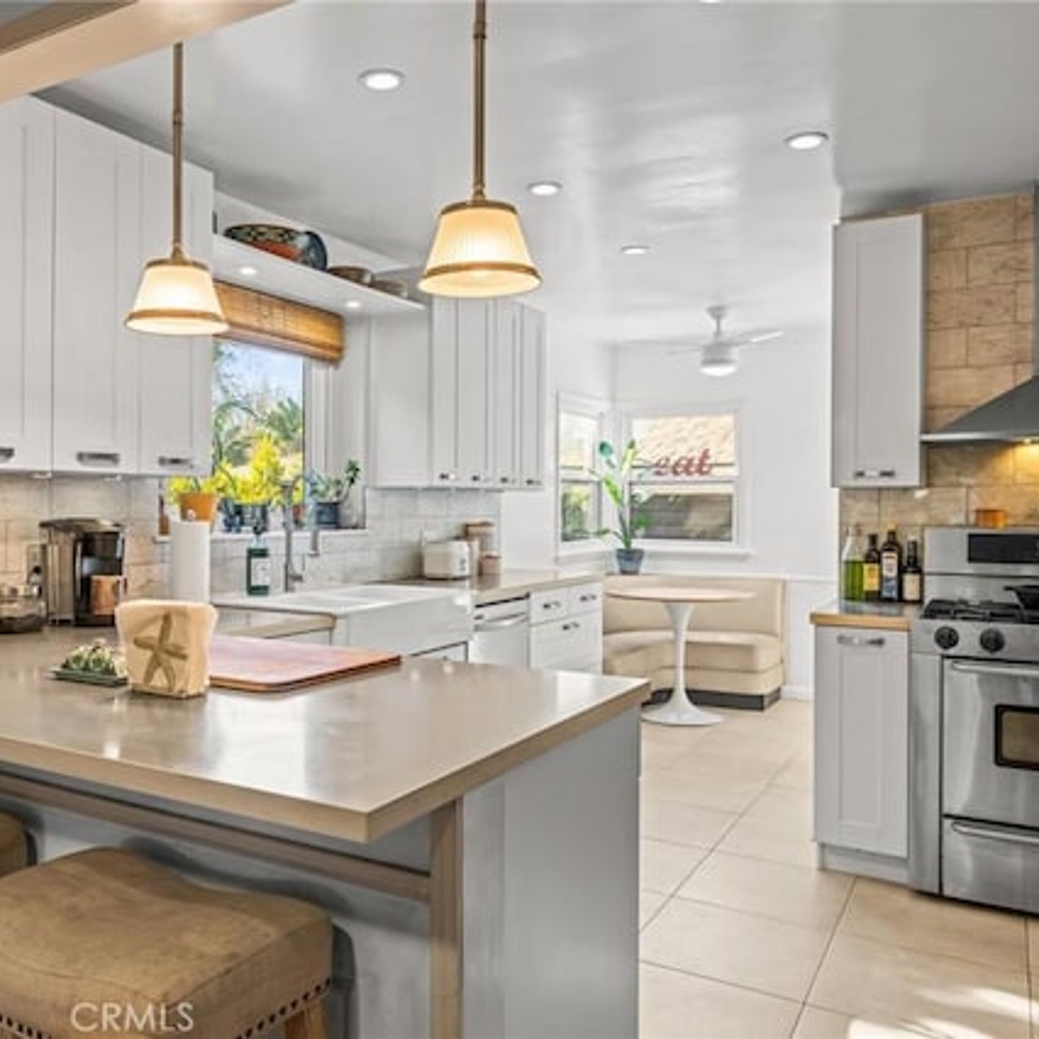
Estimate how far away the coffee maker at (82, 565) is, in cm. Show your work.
Endpoints: (82, 518), (82, 626)
Actual size ≈ 32.3 cm
Apparent size = 626 - 518 = 108 px
Focal length ≈ 980 px
Depth = focal length × actual size / apparent size = 980 × 32.3 / 108 = 293.1 cm
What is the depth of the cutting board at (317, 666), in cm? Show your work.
Endpoints: (209, 645), (400, 661)
Actual size ≈ 39.7 cm
Apparent size = √((400 - 209)² + (661 - 645)²) = 192 px
Depth = focal length × actual size / apparent size = 980 × 39.7 / 192 = 202.6 cm
